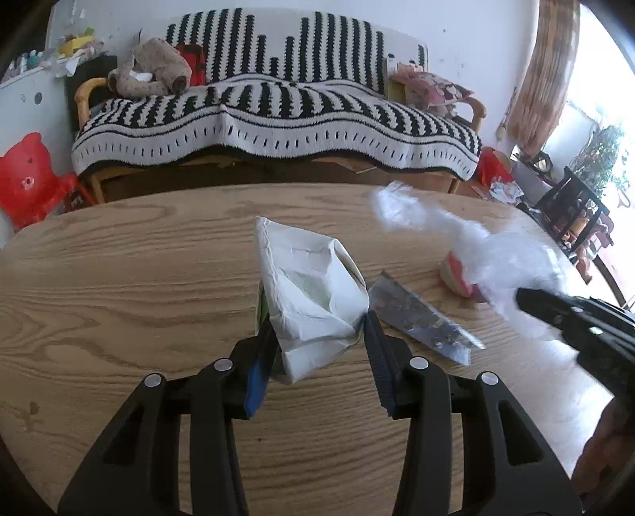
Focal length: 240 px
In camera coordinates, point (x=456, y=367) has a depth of 163 millimetres.
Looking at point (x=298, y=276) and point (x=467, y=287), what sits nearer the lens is point (x=298, y=276).
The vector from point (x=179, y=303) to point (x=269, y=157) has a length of 631 millimetres.
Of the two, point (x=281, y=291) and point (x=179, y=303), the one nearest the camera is point (x=281, y=291).
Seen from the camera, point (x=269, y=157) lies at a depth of 696 millimetres.
